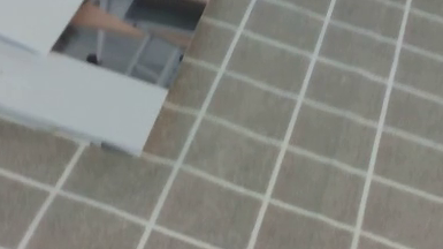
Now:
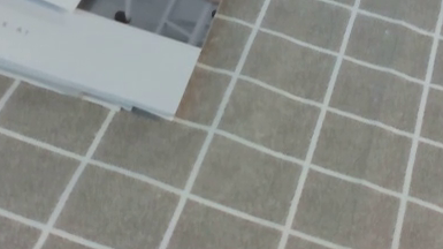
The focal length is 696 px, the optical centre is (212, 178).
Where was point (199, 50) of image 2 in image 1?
[167, 90]
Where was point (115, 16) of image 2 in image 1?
[87, 58]
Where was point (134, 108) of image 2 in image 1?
[103, 144]
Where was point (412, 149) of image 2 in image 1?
[365, 186]
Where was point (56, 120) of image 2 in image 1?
[29, 153]
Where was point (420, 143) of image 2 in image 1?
[373, 181]
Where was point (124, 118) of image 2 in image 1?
[94, 152]
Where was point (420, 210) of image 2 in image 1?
[372, 243]
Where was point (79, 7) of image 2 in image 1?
[53, 49]
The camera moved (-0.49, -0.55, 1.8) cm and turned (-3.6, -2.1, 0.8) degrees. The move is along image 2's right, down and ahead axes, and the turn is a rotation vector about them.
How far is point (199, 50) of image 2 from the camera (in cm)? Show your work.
Same point in image 1: (167, 90)
Lens distortion: small
Without the rotation = (167, 90) rotated by (3.6, 2.1, -0.8) degrees = (191, 46)
Disparity in x = 191 − 199 = -8 px, too small to triangulate
Estimated depth ≈ 34.9 cm
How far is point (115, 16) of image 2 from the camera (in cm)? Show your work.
Same point in image 1: (87, 58)
Lens distortion: small
Without the rotation = (87, 58) rotated by (3.6, 2.1, -0.8) degrees = (110, 15)
Disparity in x = 110 − 115 = -5 px, too small to triangulate
Estimated depth ≈ 35.2 cm
